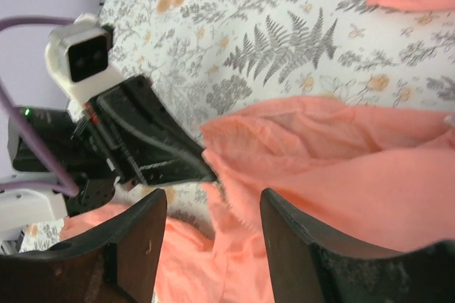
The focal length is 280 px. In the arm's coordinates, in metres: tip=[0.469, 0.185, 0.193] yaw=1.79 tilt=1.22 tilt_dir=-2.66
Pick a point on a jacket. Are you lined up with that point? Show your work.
Jacket: at (358, 175)
Spot straight below the gripper: (316, 212)
Offset right in the image: about 0.052 m
Offset up in the image: about 0.025 m
Image right, in the arm's axes = (cos(yaw), sin(yaw)) = (cos(1.79), sin(1.79)) = (-0.217, 0.976)
Image up, in the arm's axes = (-sin(yaw), cos(yaw)) = (-0.976, -0.217)
Move = offset right * image right + offset up * image up = 0.052 * (-0.217, 0.976) + 0.025 * (-0.976, -0.217) = (-0.036, 0.045) m
Target = tip + move = (0.469, 0.185) + (-0.036, 0.045) = (0.433, 0.230) m
Length of the move = sqrt((-0.036)^2 + 0.045^2) = 0.058 m
Lined up (within 0.02 m)? 0.058 >= 0.02, so no
